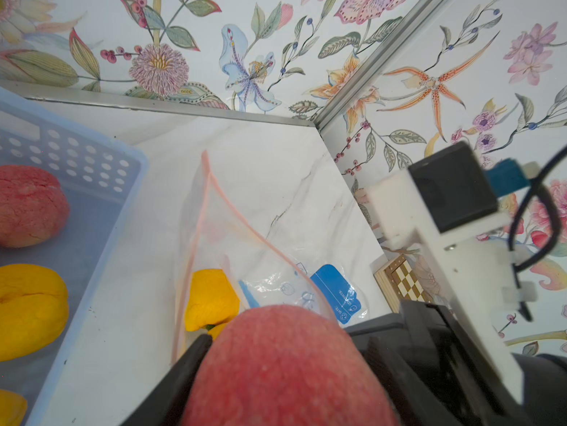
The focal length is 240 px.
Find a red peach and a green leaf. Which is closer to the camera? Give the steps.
Red peach: at (17, 207), depth ≈ 20.1 cm
Green leaf: at (336, 42), depth ≈ 53.9 cm
Comparison: 20.1 < 53.9
Closer to the camera: red peach
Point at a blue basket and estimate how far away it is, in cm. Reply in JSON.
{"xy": [8, 132], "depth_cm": 22.5}
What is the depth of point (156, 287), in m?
0.284
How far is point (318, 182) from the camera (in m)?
0.585
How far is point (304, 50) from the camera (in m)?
0.521
